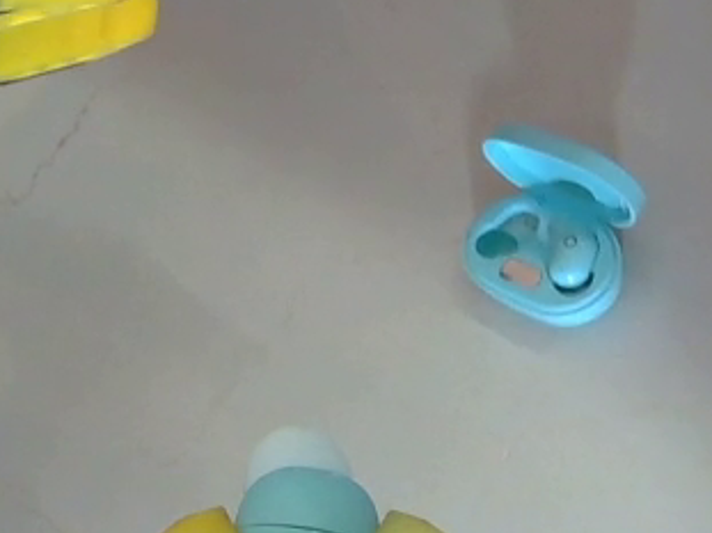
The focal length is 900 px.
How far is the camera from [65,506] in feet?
1.28

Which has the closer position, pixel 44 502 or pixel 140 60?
pixel 44 502

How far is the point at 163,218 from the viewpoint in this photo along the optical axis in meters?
0.44

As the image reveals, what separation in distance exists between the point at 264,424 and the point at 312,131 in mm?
143

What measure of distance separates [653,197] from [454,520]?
0.14 meters

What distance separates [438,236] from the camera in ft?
1.20

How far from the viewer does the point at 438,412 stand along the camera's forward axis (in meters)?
0.33

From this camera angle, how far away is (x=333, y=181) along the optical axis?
405mm

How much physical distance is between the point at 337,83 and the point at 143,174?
116 millimetres

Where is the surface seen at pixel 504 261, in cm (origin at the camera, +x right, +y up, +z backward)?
(5.3, 0.2, -32.6)

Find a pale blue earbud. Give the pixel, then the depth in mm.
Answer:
[307,518], 87 mm

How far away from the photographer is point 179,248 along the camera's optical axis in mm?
430

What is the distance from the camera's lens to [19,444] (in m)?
0.42

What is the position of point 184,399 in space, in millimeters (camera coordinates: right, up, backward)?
(-75, -57, -386)

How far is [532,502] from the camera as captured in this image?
30.2 centimetres

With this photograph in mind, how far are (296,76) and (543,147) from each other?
0.601ft

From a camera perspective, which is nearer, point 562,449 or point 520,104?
point 562,449

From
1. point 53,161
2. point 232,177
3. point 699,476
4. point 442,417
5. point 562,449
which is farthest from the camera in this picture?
point 53,161
